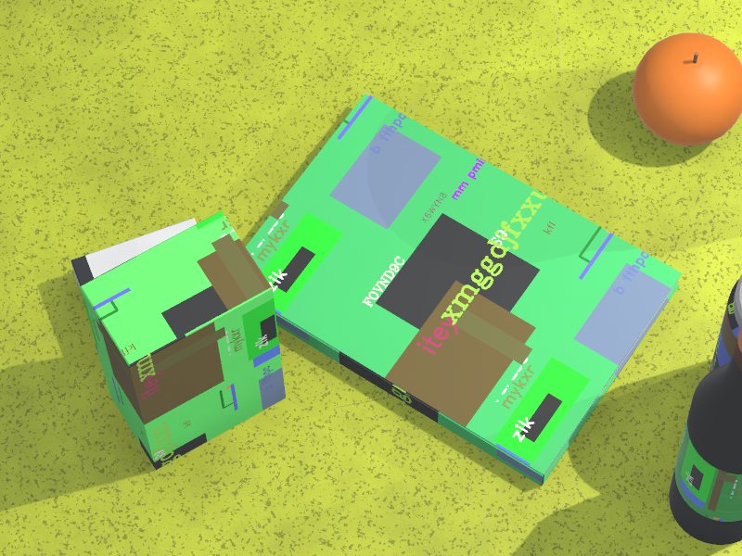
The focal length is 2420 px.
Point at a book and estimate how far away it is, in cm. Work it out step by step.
Location: (457, 286)
Opposite edges: (293, 186), (613, 380)
Apparent span = √((613 - 293)² + (380 - 186)²) = 374 px
True span ≈ 24.6 cm
Depth = focal length × true span / apparent span = 2420 × 24.6 / 374 = 159.2 cm
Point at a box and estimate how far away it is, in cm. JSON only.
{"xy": [186, 338], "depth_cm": 137.7}
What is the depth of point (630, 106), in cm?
161.7
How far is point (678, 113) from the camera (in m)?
1.552
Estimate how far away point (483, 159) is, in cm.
160.1
